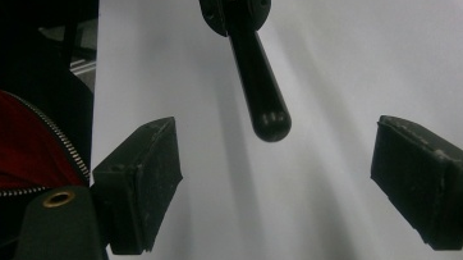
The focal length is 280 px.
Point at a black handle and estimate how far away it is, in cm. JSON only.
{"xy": [269, 113], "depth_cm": 8.3}
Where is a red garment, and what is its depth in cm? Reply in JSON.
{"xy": [30, 163], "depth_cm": 16.8}
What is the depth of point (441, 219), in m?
0.073
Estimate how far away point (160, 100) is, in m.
0.199
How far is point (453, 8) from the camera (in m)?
0.194
